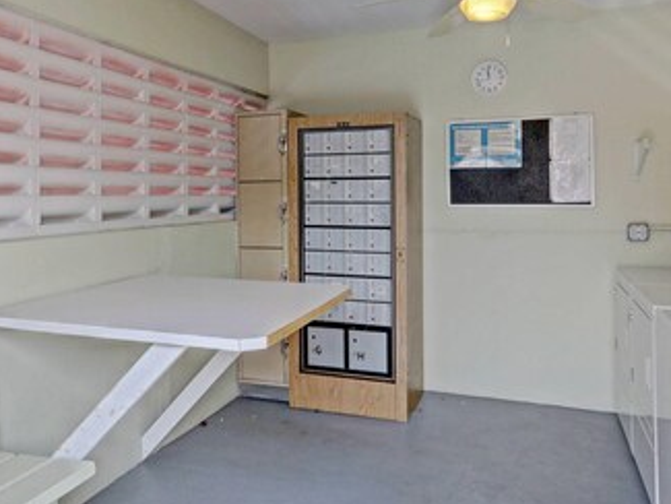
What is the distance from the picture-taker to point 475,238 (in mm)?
4328

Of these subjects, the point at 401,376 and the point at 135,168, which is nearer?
the point at 135,168

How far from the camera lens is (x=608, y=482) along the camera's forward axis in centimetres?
322

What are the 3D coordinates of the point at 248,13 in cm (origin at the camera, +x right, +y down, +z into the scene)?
(-56, -152, 384)

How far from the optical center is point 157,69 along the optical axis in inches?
129

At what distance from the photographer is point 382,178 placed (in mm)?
3969

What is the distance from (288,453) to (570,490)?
137cm

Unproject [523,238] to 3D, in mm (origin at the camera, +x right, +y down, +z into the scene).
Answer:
(1209, -102, 4245)

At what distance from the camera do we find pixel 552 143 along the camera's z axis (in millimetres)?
4124

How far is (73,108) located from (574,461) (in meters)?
3.03

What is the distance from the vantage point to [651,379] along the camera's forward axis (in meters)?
2.79

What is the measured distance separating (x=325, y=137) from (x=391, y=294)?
1.09 meters

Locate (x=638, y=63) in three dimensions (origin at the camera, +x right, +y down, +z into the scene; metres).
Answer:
(1.86, -1.18, 3.98)

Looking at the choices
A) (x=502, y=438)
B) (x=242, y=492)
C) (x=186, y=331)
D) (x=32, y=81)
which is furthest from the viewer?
(x=502, y=438)

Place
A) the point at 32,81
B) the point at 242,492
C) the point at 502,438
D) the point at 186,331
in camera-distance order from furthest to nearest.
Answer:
1. the point at 502,438
2. the point at 242,492
3. the point at 32,81
4. the point at 186,331

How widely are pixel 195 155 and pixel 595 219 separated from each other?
2.54 metres

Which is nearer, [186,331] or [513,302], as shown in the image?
[186,331]

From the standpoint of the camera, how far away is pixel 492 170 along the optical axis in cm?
424

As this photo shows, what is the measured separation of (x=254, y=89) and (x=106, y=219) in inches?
71.9

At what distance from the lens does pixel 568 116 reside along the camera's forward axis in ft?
13.4

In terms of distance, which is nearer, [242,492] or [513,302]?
[242,492]

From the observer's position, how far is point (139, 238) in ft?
10.4

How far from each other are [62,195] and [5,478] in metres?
1.20
